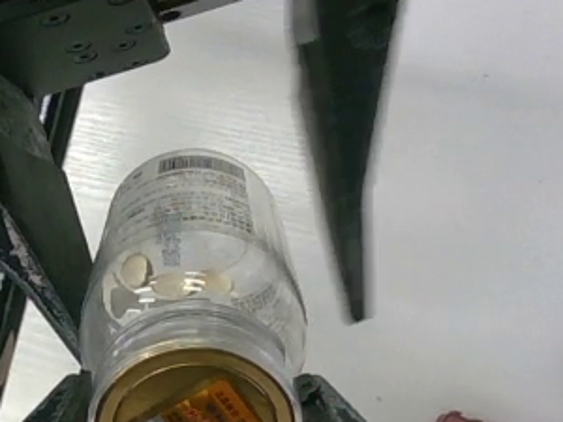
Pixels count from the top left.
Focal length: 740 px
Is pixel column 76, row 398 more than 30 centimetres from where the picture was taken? No.
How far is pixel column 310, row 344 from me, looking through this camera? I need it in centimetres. Depth: 34.1 centimetres.
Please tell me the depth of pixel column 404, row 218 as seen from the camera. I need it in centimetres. Its depth is about 35.9 centimetres.
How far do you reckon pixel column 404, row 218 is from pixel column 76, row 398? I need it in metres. 0.256 metres
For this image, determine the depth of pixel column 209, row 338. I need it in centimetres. Maybe 12.4 centimetres.
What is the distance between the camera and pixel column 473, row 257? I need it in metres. Around 0.357 metres.
